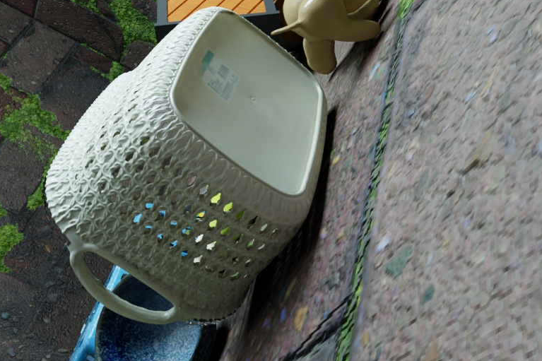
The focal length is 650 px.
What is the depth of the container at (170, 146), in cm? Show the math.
Opposite edges: (286, 50), (93, 297)
Physical size ≈ 24.8 cm
Size in the image = √((286 − 93)² + (297 − 50)²) = 313 px
Distance = focal length × physical size ÷ size in the image = 650 × 24.8 ÷ 313 = 51.5 cm
